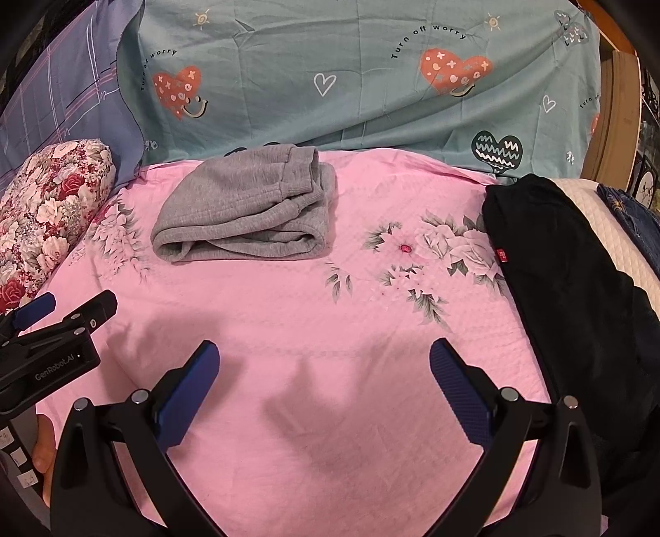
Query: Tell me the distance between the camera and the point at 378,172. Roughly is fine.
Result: Looks like 43 cm.
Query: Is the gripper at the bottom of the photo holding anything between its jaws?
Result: No, its two jaws are open with nothing held between them.
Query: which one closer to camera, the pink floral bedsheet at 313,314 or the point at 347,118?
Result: The pink floral bedsheet at 313,314, by the look of it.
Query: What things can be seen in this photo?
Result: There is a pink floral sheet, a folded grey garment, a black garment, a piece of blue denim, a flowered cushion, a teal cloth with hearts, a purple-blue cloth, and black gripper parts with blue pads.
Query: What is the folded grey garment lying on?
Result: The folded grey garment is lying on a pink sheet with a floral print.
